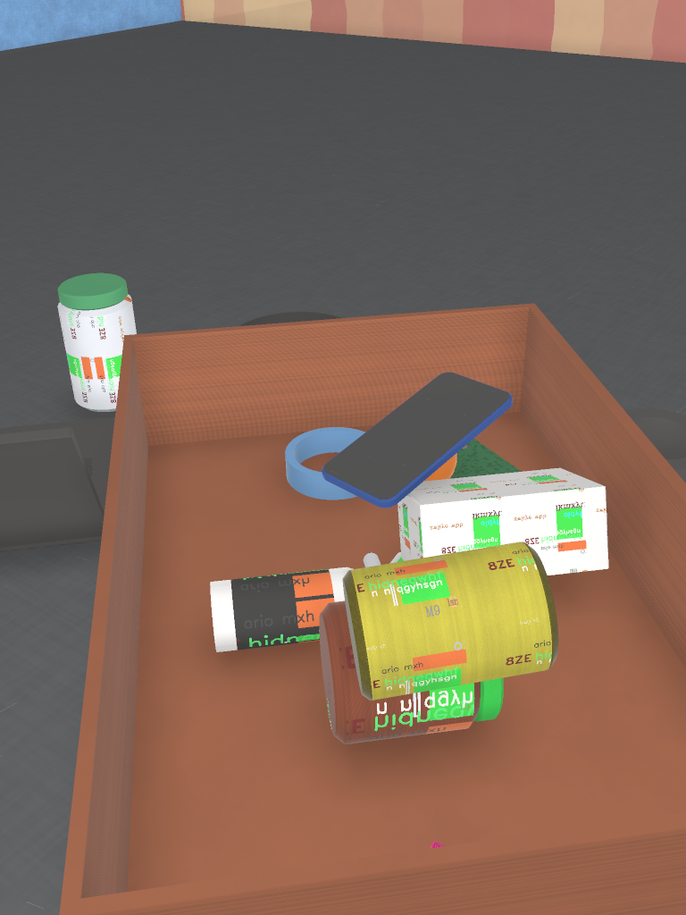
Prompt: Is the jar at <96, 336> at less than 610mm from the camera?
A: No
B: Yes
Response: A: No

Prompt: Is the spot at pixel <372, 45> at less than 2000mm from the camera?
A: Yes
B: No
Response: B: No

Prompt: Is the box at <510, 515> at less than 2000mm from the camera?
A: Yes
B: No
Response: A: Yes

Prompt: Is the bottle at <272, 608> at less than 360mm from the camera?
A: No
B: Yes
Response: A: No

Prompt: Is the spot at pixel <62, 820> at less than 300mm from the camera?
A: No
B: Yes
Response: A: No

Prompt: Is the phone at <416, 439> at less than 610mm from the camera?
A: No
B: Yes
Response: A: No

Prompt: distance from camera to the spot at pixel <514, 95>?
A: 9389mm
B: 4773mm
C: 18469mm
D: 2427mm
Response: D: 2427mm

